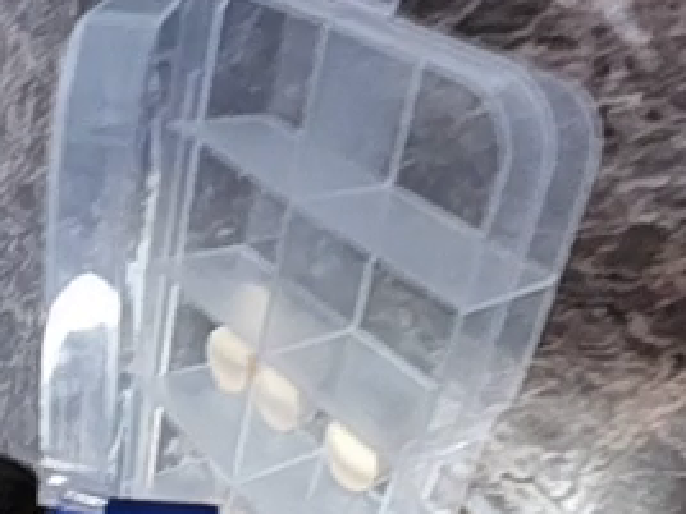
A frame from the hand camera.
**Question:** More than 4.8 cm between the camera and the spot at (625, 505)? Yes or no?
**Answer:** yes

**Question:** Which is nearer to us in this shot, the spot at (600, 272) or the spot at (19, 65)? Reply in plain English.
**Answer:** The nearer one is the spot at (600, 272).

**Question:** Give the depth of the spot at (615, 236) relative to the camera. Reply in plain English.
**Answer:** Maybe 10.4 cm.

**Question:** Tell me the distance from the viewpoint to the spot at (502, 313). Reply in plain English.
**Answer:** Close to 11.6 cm.

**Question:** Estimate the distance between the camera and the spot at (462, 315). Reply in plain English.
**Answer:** Roughly 11.8 cm.

